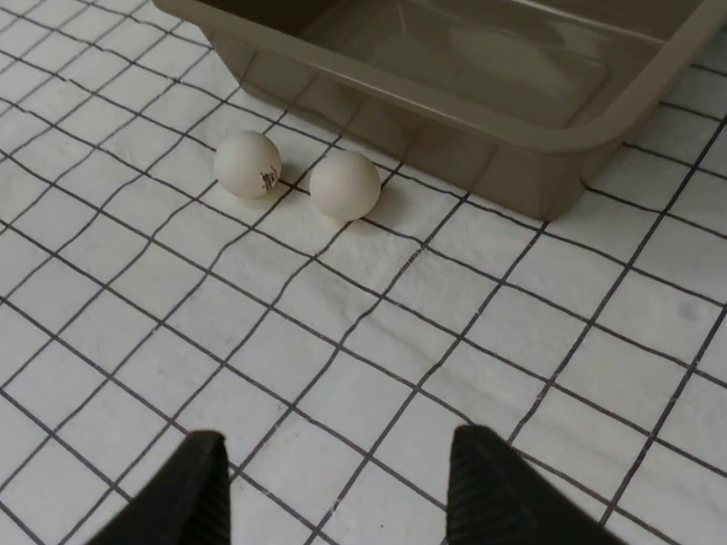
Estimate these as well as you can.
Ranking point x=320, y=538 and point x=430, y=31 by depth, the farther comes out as point x=430, y=31.
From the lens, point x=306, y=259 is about 443 millimeters away.
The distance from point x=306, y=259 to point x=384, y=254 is 46 millimeters.
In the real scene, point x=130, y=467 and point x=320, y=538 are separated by 105 millimeters, point to point.
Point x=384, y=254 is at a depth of 440 millimeters.
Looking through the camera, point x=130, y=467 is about 374 millimeters away.
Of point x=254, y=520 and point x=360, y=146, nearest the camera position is point x=254, y=520.
